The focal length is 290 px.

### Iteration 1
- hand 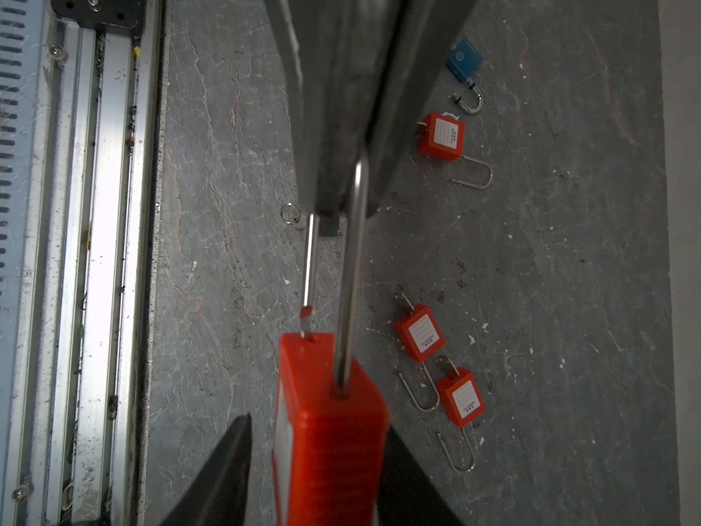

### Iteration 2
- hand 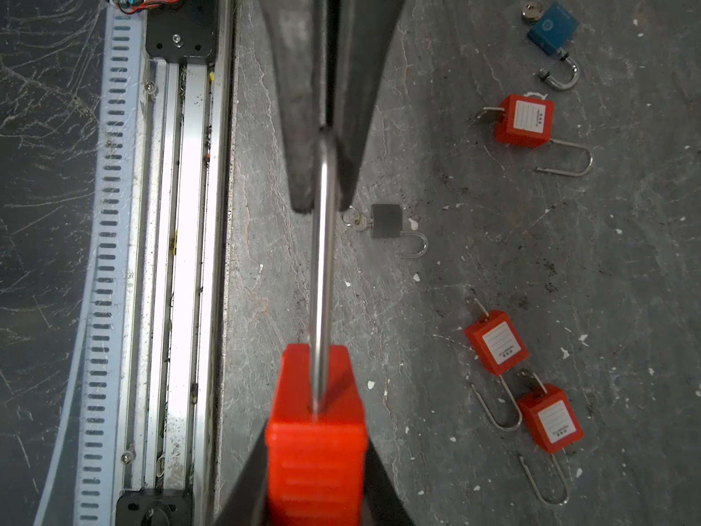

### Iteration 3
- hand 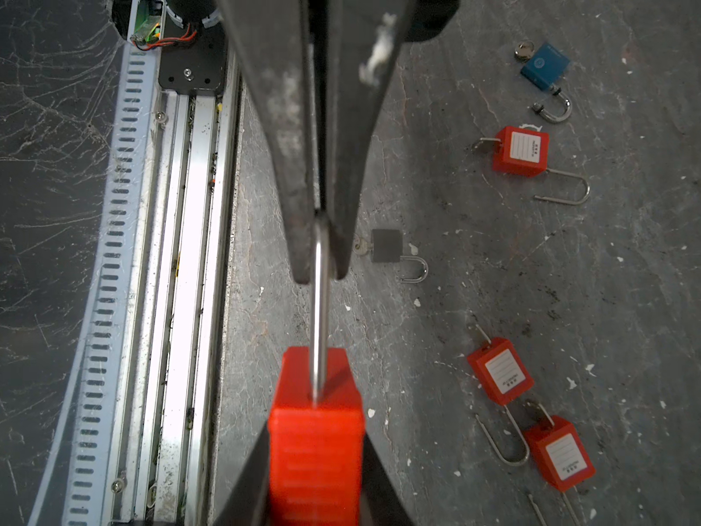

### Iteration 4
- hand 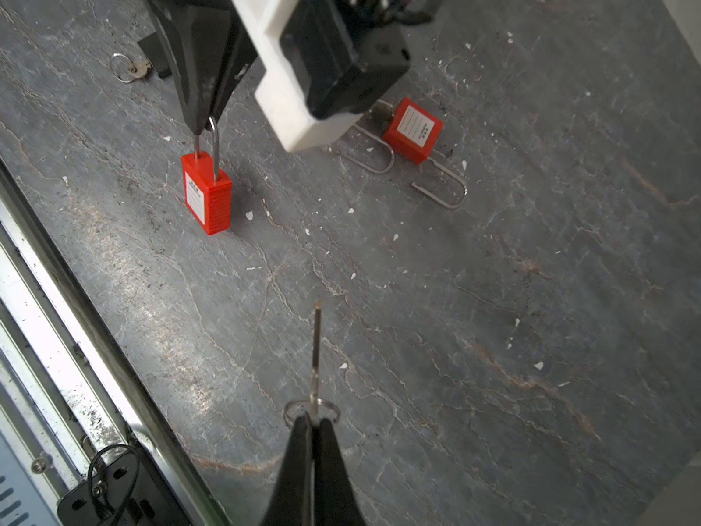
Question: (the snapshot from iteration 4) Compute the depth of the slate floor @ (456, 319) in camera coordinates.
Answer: about 314mm

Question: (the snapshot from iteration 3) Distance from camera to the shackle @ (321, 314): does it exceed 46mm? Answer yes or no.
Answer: yes

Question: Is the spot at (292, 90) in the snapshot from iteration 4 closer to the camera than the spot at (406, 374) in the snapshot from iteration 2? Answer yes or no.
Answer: yes

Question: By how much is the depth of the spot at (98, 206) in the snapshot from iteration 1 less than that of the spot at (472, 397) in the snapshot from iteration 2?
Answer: 82mm

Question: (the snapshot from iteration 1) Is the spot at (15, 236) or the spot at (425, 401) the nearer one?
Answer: the spot at (15, 236)

